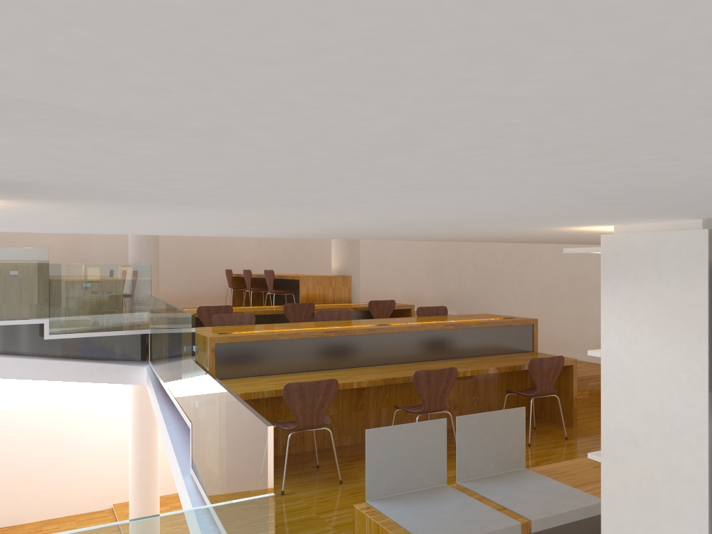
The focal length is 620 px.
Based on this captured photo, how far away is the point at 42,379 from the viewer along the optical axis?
663 cm

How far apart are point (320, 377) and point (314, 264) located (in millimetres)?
7791

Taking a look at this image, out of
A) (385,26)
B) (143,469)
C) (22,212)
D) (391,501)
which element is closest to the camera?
(385,26)

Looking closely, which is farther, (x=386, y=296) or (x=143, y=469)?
(x=386, y=296)

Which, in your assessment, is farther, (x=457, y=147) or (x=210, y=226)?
(x=210, y=226)

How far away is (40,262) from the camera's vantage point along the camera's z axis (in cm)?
665

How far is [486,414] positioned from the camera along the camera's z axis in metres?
3.18

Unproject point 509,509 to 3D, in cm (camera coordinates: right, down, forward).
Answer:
(68, 108, 275)

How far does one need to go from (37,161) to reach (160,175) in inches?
6.2

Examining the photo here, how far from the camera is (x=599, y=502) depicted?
2827mm

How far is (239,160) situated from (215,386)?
304cm

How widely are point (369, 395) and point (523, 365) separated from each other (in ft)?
4.32

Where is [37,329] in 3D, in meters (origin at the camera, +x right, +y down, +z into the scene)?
(-3.53, 0.69, 6.85)

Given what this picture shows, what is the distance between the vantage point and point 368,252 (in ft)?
38.6

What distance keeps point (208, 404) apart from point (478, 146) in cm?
344

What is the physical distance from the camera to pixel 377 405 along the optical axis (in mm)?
5047

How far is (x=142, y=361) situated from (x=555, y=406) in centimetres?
475

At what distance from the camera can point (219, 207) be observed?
1306mm

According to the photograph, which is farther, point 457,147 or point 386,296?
point 386,296

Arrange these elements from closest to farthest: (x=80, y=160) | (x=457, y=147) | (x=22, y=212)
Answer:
(x=457, y=147) < (x=80, y=160) < (x=22, y=212)

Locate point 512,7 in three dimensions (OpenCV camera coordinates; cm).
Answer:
(8, -13, 30)

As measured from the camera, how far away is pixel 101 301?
6.98 m

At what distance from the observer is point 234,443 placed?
122 inches
